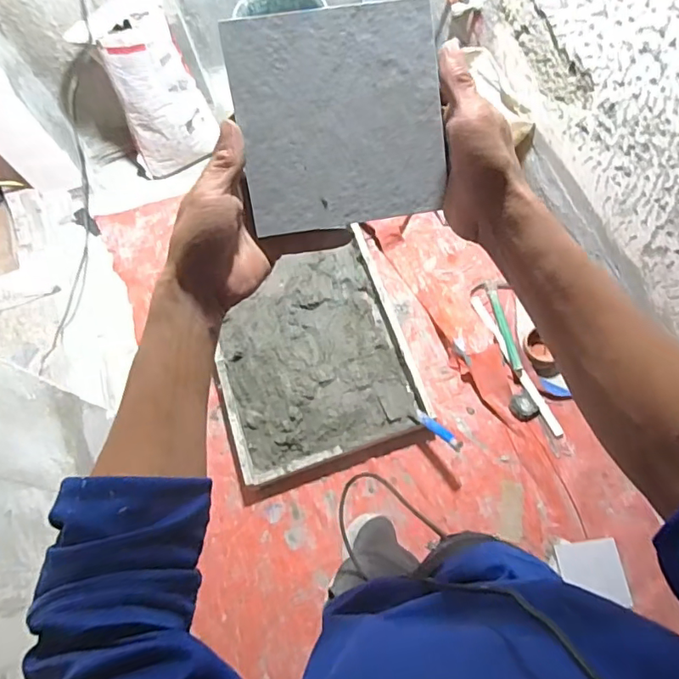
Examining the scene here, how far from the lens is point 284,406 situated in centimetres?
147.5

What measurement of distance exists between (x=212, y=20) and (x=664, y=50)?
1554mm

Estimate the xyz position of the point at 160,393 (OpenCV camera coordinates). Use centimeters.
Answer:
(-11.6, 3.3, 35.0)

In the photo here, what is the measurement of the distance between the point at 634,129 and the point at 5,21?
68.04 inches

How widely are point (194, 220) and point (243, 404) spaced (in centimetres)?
120.1

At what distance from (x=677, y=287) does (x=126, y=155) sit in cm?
182.9

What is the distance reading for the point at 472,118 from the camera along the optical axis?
326 mm

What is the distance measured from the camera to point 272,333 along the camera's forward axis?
1.568m

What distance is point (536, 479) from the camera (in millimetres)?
1433

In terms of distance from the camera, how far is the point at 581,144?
4.056 ft

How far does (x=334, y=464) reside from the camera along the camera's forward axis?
142.5 cm

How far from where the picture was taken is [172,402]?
1.160ft

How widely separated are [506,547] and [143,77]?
1.598 m

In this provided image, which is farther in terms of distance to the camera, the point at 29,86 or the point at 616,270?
the point at 29,86

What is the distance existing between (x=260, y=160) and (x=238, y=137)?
0.080 ft

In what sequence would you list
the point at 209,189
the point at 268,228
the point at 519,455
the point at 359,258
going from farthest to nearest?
the point at 359,258 > the point at 519,455 > the point at 268,228 > the point at 209,189

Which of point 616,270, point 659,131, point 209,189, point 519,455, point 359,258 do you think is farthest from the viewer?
point 359,258

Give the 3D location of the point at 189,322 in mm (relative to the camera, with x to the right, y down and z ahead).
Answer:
(-101, -13, 359)

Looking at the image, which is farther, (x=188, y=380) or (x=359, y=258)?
(x=359, y=258)

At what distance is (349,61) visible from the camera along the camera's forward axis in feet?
1.177

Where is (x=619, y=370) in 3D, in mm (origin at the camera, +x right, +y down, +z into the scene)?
(170, 17, 314)

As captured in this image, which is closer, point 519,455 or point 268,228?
point 268,228

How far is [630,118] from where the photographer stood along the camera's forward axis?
1.053 meters
